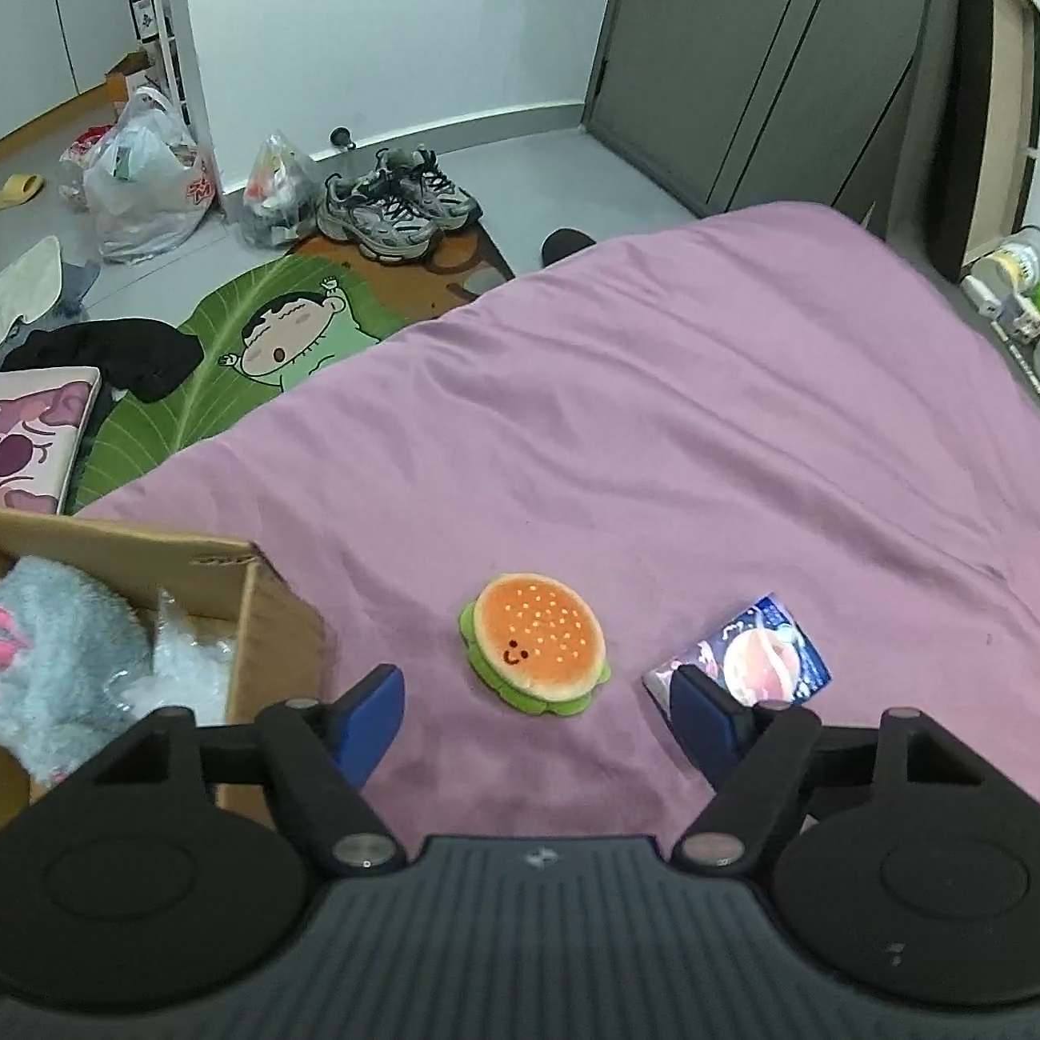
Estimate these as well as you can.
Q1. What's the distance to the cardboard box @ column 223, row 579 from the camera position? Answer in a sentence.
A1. From where the picture was taken, the cardboard box @ column 223, row 579 is about 18.3 cm away.

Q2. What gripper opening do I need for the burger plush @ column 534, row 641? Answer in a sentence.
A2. The physical width of the burger plush @ column 534, row 641 comes out to 6.2 cm.

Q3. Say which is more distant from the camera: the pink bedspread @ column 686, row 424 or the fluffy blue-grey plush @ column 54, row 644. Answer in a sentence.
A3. Measured from the camera, the farther of the pink bedspread @ column 686, row 424 and the fluffy blue-grey plush @ column 54, row 644 is the pink bedspread.

